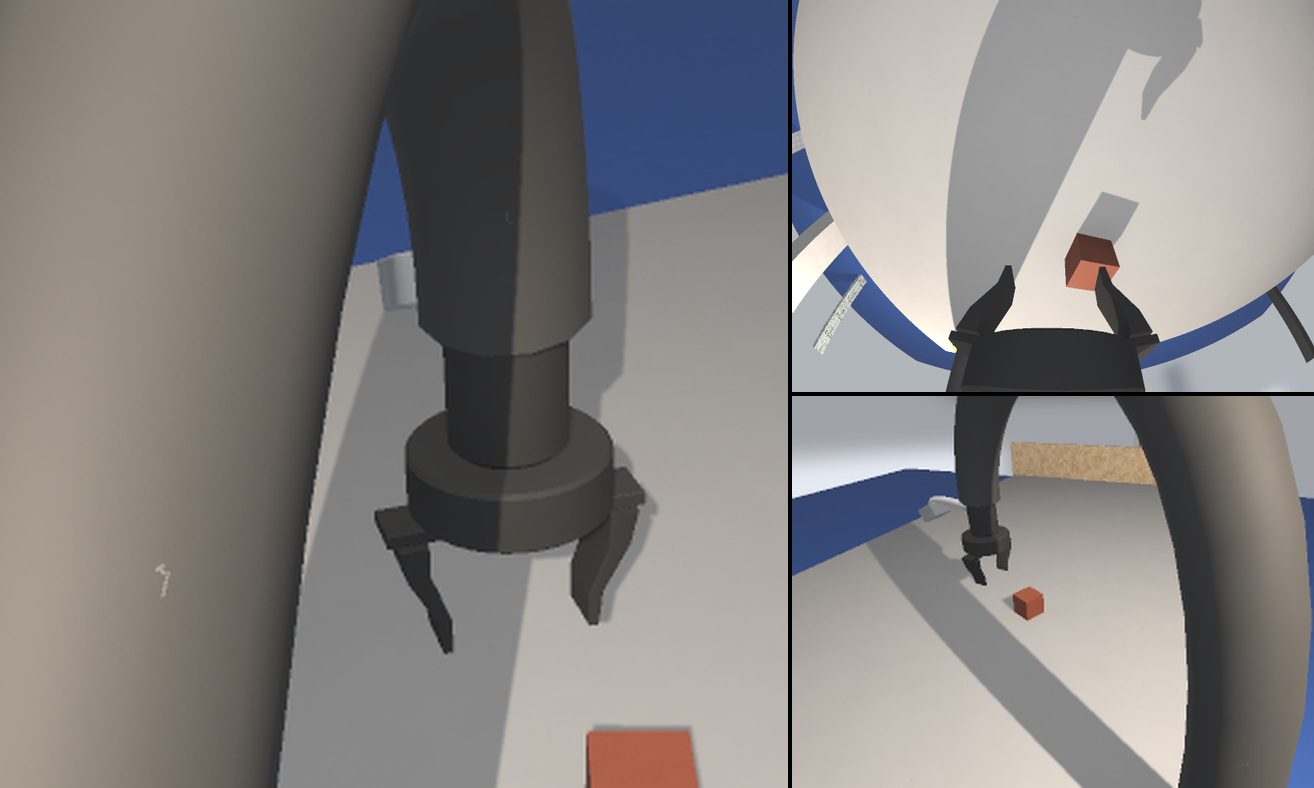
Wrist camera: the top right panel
What side-to-side motion aligns the claw with the cube? Use a full sentence.
The horizontal offset in the image from the tool tip to the cube is 3.1 cm right.
Along the approach direction, how far is the cube past the fingertips? Use a full sentence.
The approach-axis offset between the TCP and the cube is 4.4 cm.
